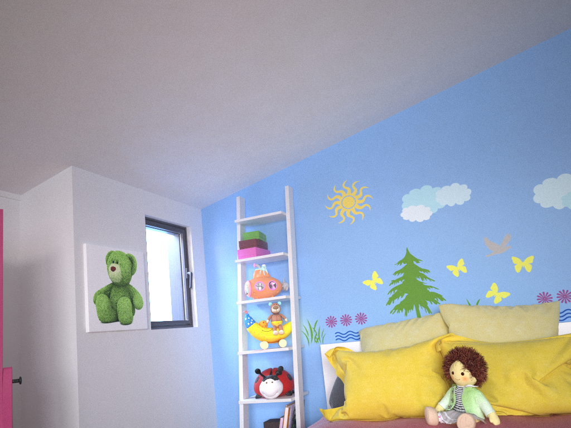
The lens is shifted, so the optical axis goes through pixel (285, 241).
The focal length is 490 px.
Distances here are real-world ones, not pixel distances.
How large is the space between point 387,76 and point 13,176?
6.49 ft

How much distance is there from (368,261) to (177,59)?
1.68m

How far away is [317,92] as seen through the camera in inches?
102

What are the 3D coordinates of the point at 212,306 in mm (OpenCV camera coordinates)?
(-514, 461, 3463)

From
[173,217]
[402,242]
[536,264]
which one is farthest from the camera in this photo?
[173,217]

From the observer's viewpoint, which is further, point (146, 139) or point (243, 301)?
point (243, 301)

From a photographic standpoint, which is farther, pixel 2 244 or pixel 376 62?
pixel 376 62

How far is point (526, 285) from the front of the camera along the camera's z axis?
2723 millimetres

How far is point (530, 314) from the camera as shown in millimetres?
2462

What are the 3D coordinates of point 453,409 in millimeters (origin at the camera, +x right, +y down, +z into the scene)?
(700, 705, 2062)

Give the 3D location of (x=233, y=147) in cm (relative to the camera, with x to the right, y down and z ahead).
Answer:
(-30, -54, 286)

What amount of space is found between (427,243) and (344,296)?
605 millimetres

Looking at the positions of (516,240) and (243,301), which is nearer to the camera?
(516,240)

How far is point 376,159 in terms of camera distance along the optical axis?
3139 millimetres

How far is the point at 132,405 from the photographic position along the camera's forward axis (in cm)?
262

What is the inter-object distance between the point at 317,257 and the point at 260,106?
110cm

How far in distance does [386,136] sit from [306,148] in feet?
1.69

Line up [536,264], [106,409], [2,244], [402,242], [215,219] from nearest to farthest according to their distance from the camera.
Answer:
[2,244], [106,409], [536,264], [402,242], [215,219]

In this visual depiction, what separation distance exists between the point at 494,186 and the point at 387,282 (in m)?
0.83

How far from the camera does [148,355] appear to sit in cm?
280

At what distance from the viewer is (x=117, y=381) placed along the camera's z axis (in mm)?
2540

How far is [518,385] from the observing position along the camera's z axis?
2023mm

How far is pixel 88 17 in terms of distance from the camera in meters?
1.66
